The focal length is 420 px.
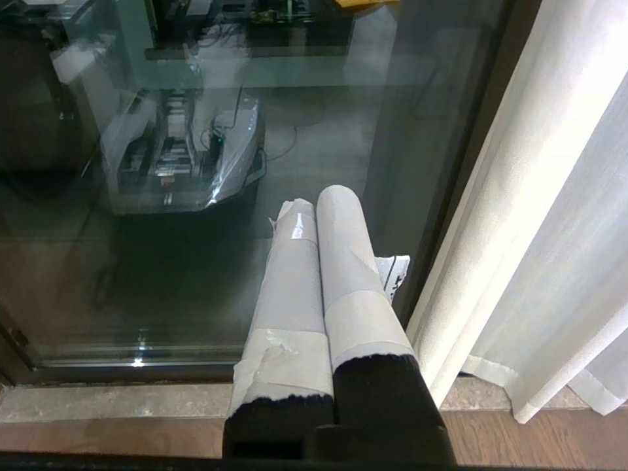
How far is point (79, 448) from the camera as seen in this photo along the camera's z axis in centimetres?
86.6

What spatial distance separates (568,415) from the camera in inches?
39.94

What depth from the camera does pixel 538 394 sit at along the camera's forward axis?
93.4 cm

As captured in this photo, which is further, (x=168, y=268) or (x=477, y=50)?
(x=168, y=268)

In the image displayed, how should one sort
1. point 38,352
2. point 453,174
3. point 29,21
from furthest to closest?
point 38,352
point 453,174
point 29,21

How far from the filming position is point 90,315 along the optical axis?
0.863 meters

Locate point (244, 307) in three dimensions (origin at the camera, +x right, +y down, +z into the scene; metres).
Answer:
(-0.152, 0.155, 0.887)

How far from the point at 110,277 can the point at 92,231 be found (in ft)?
0.407

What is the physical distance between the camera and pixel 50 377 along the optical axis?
94.7 centimetres

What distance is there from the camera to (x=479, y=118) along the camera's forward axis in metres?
0.592

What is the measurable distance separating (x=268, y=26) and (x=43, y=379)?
3.143 ft

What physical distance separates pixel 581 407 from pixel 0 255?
1.295 m

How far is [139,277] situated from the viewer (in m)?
0.796

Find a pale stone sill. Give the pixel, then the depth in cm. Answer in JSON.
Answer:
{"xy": [122, 401], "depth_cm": 94.4}

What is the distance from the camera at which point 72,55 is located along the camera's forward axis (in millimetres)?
501

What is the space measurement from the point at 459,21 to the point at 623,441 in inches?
39.39

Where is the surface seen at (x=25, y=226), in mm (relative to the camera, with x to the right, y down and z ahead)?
(-498, -15, 677)
